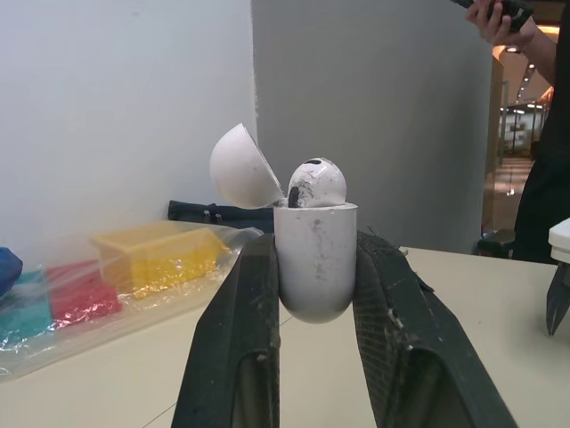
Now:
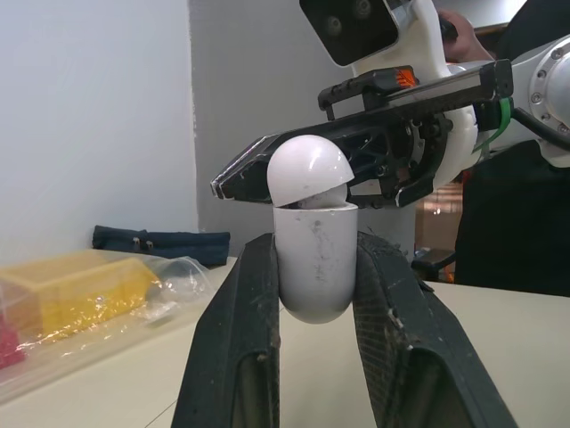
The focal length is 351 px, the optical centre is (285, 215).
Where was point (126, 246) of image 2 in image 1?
[197, 218]
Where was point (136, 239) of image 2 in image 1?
[207, 212]
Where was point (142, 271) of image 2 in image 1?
[214, 239]
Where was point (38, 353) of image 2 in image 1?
[133, 303]
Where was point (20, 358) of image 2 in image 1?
[120, 305]
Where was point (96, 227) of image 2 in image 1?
[171, 202]
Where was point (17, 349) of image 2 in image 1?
[118, 297]
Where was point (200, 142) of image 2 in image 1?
[262, 121]
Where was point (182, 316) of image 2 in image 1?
hidden
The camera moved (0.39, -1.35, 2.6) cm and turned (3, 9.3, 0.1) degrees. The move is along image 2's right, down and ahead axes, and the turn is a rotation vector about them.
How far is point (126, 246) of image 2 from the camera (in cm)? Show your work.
Match in image 1: (197, 218)
Lens distortion: small
Without the rotation = (197, 218) rotated by (-3, -9.3, -0.1) degrees = (133, 237)
Disparity in y = 237 - 246 = -9 px, too small to triangulate
Estimated depth ≈ 61.0 cm
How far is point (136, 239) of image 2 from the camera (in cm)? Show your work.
Match in image 1: (207, 212)
Lens distortion: small
Without the rotation = (207, 212) rotated by (-3, -9.3, -0.1) degrees = (144, 231)
Disparity in x = 144 - 136 = 8 px, too small to triangulate
Estimated depth ≈ 59.1 cm
